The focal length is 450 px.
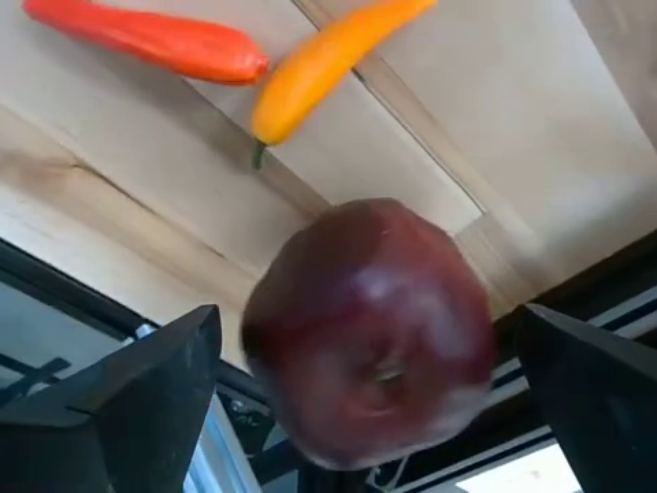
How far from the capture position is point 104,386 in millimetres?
66

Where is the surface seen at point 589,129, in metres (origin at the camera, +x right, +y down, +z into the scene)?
(0.080, -0.036, 0.134)

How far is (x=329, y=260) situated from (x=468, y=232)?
0.248ft

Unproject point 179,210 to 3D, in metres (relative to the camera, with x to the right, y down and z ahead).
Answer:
(-0.050, -0.012, 0.152)

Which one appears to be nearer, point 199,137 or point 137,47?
point 137,47

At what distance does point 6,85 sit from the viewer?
124mm

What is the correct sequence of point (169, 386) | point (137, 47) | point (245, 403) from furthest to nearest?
point (245, 403)
point (137, 47)
point (169, 386)

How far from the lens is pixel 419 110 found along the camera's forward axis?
13.0cm

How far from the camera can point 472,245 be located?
6.40 inches

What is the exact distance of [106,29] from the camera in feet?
0.359

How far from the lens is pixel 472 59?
0.121 metres

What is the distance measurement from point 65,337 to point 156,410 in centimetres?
14.0

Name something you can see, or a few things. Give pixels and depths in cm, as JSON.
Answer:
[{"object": "red pepper", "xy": [149, 43], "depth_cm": 11.0}, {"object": "dark red apple", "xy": [367, 301], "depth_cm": 9.6}, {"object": "orange pepper", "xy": [326, 62], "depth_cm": 11.1}]

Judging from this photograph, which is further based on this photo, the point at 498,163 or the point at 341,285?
the point at 498,163

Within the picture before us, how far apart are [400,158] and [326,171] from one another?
2.4 centimetres

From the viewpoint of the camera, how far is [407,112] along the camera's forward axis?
13.1cm

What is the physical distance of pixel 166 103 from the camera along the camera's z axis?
128 mm

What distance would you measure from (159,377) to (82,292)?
11.9cm
